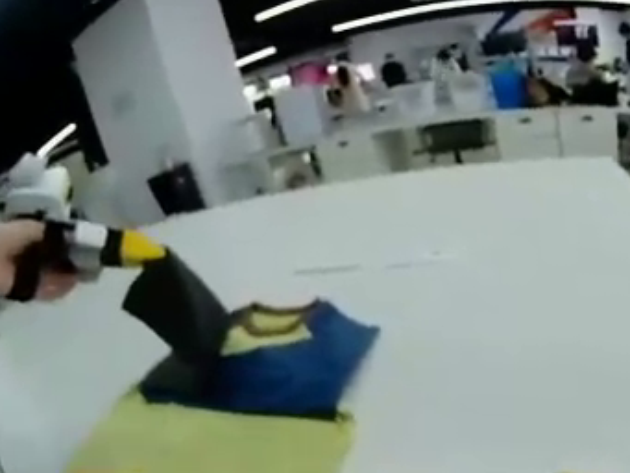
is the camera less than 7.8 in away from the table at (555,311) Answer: no
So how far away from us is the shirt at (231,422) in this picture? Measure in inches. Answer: 15.6 in
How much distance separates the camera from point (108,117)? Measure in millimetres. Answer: 3172 mm
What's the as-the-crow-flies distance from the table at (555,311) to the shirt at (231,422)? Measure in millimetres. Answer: 407 mm
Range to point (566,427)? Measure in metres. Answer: 0.258 m
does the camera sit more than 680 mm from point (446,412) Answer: no
